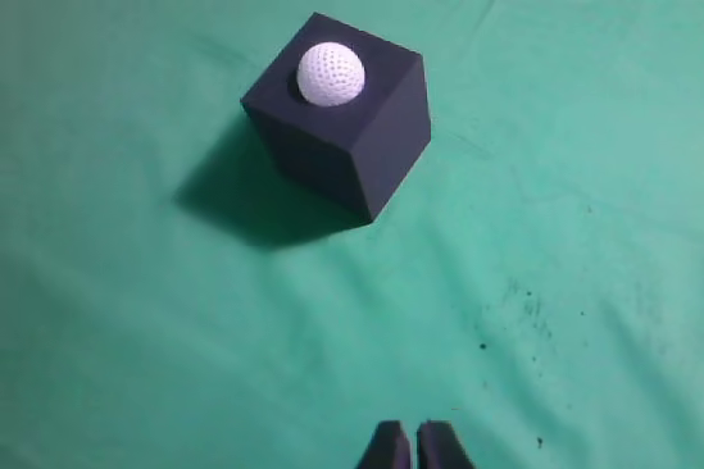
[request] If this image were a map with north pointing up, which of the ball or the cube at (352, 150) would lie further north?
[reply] the ball
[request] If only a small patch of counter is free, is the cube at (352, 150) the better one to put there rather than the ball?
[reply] no
